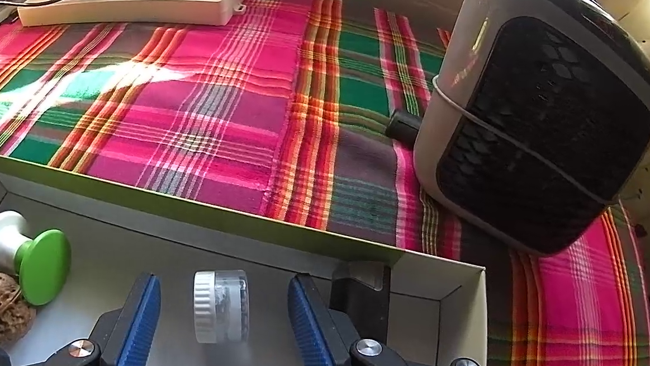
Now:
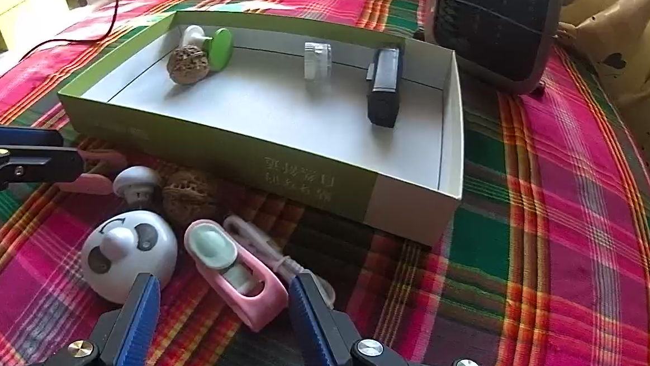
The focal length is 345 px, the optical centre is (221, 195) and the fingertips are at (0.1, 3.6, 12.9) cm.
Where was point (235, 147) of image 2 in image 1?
out of view
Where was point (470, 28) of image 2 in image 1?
[500, 168]
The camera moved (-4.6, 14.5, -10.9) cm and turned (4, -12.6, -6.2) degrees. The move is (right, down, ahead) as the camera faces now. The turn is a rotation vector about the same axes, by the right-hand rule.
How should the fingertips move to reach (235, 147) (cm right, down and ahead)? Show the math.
Match in image 1: out of view, so can't triangulate
Depth by eye ≈ 15.8 cm
Right of the camera = (x − centre x) × depth ÷ focal length = (235 − 221) × 15.8 ÷ 345 = 0.6 cm
Down from the camera = (y − centre y) × depth ÷ focal length = (147 − 195) × 15.8 ÷ 345 = -2.2 cm
From the fingertips = (right, down, depth) − fingertips = (0.6, -2.2, 15.8) − (0.1, 3.6, 12.9) = (0.5, -5.8, 2.9) cm
Would the fingertips close on that exact spot? no
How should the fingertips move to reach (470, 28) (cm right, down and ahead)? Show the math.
Match in image 1: (500, 168)
Lens distortion: too large to triangulate
Depth by eye ≈ 19.4 cm
Right of the camera ≈ 19.6 cm
Down from the camera ≈ -13.1 cm
From the fingertips = (right, down, depth) − fingertips = (19.6, -13.1, 19.4) − (0.1, 3.6, 12.9) = (19.5, -16.7, 6.5) cm
Would the fingertips close on that exact spot? no
